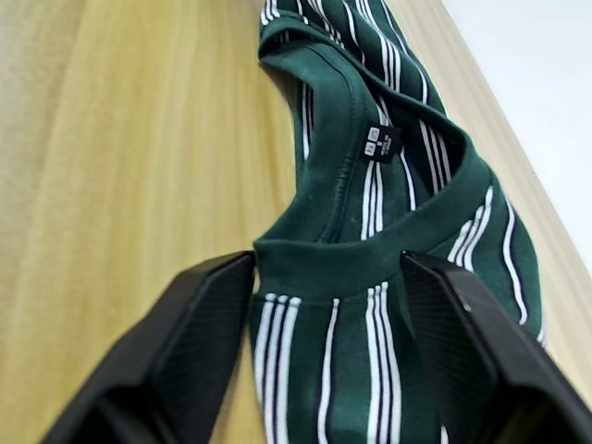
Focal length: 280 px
Looking at the spot at pixel (268, 134) and the spot at pixel (65, 166), the camera sits closer to the spot at pixel (65, 166).
Measured point to point, the spot at pixel (301, 370) and the spot at pixel (63, 134) are 11 centimetres apart.
Of the spot at pixel (368, 322) and the spot at pixel (103, 233), nearest the camera position is the spot at pixel (103, 233).
The distance from the camera to the spot at pixel (63, 134) is 9 centimetres.
The distance between the lens and the spot at pixel (301, 370) is 9 centimetres.
